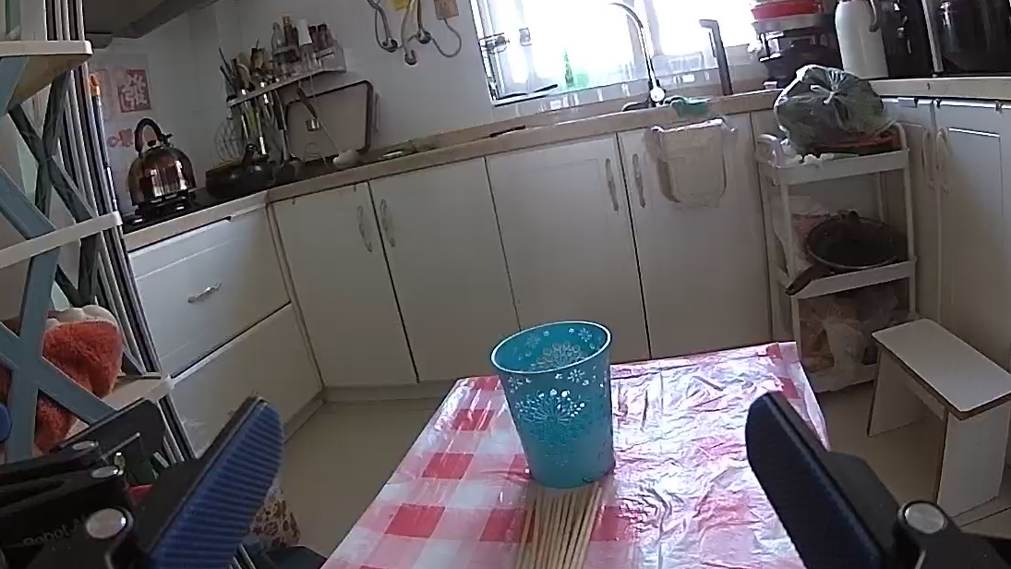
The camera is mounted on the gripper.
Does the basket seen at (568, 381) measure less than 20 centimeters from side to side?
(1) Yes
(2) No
(1) Yes
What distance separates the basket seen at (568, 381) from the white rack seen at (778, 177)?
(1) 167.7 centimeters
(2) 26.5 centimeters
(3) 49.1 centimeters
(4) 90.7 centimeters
(4) 90.7 centimeters
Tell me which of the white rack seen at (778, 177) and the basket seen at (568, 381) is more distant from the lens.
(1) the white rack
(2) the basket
(1) the white rack
